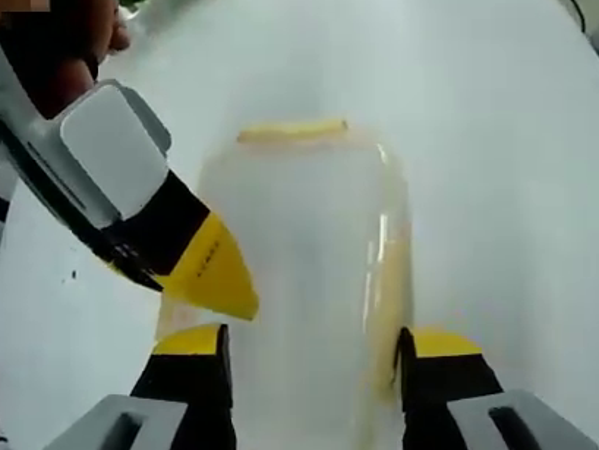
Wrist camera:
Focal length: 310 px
Query: What is the depth value of the spot at pixel <217, 40>? Answer in a sentence.
Result: From where the picture was taken, the spot at pixel <217, 40> is about 351 millimetres away.
Query: Quick one: depth of the spot at pixel <120, 75>? Answer in a sentence.
Result: Seen from the camera, the spot at pixel <120, 75> lies at a depth of 461 millimetres.
Query: From the camera, how far is the spot at pixel <317, 342>? Answer in a sentence.
Result: The range from the camera to the spot at pixel <317, 342> is 191 millimetres.
Query: Camera-to-spot at pixel <570, 230> range? Answer in a sentence.
Result: The spot at pixel <570, 230> has a depth from the camera of 140 millimetres.
Query: Compared to the spot at pixel <95, 219>, how much farther from the lens is the spot at pixel <295, 28>? Answer in a sentence.
Result: Taking the spot at pixel <95, 219> as the reference, the spot at pixel <295, 28> is farther away by 229 millimetres.
